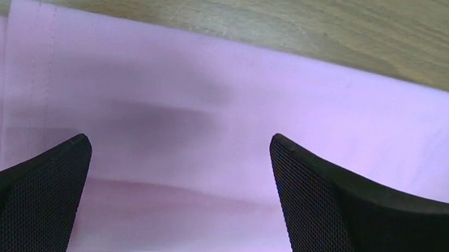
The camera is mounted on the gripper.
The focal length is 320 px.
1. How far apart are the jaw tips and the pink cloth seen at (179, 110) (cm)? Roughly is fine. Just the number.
3
